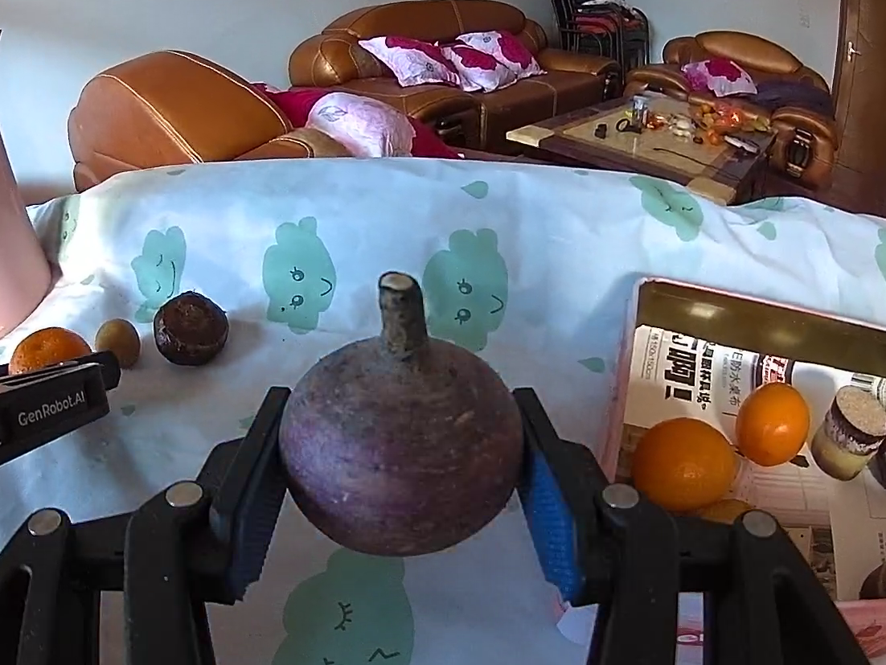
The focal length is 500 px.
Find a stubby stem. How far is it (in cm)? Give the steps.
Location: (403, 333)
Edge pixels: (401, 273), (405, 359)
Apparent size = sqrt((405 - 401)**2 + (359 - 273)**2) = 86 px
Actual size ~ 1.6 cm
Distance = focal length * actual size / apparent size = 500 * 1.6 / 86 = 9.3 cm
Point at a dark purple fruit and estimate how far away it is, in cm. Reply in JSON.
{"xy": [399, 430], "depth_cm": 8.3}
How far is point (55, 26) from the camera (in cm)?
155.2
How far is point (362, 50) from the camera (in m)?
2.31
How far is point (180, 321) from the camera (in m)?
0.23
